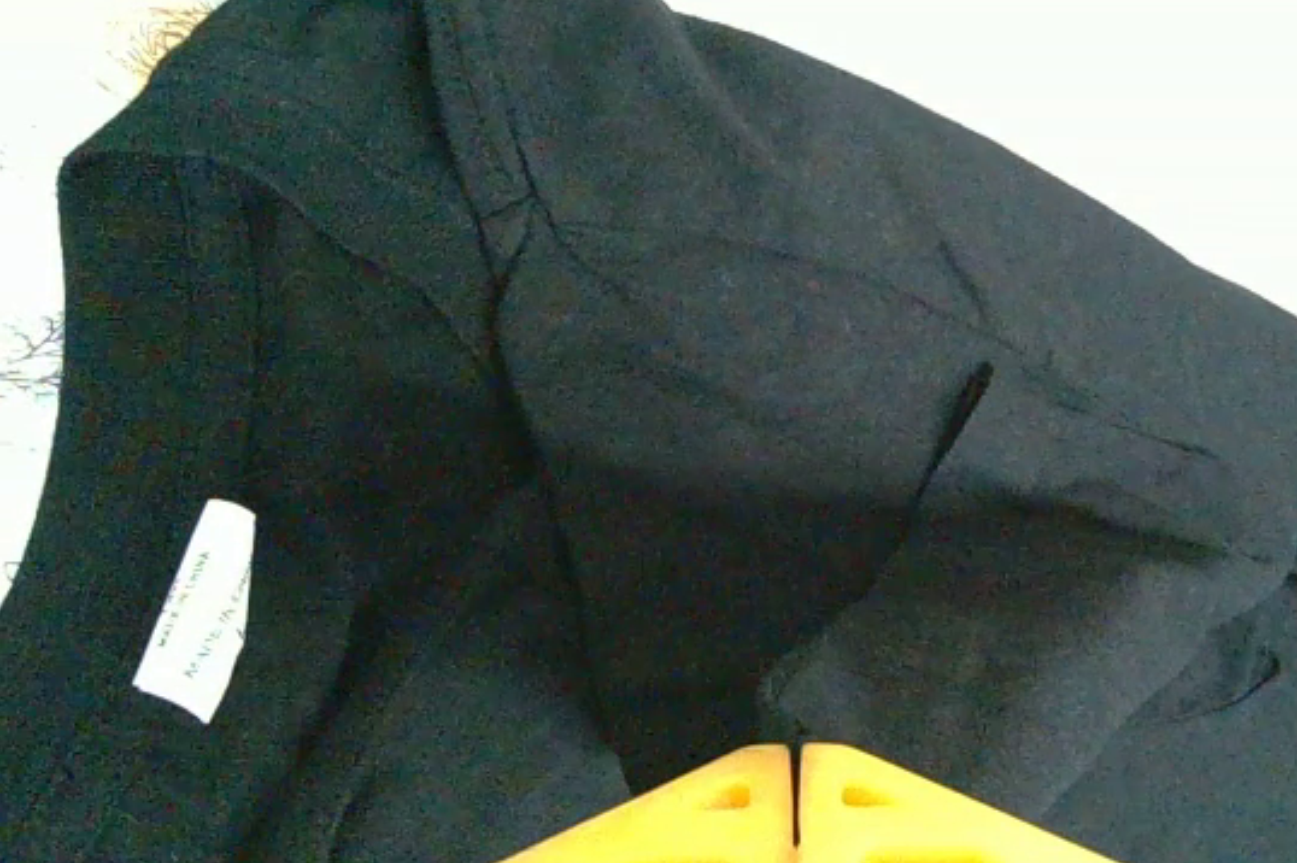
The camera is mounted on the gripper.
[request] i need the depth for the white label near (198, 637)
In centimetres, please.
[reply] 16.2 cm
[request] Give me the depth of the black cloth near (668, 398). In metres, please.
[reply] 0.206 m
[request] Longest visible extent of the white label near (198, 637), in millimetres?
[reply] 35 mm
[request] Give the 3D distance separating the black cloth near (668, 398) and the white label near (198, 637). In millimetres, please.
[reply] 99 mm
